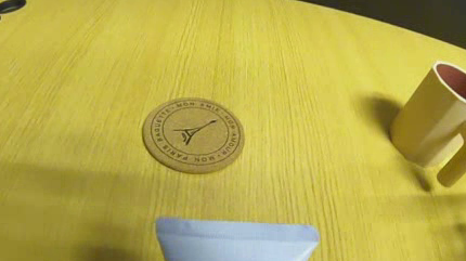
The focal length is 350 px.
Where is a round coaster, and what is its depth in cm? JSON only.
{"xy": [193, 130], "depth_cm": 30.8}
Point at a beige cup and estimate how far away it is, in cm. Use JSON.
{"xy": [438, 121], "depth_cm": 28.9}
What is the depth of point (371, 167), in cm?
32.4
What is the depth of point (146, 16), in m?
0.425
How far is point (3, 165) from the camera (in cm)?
24.3
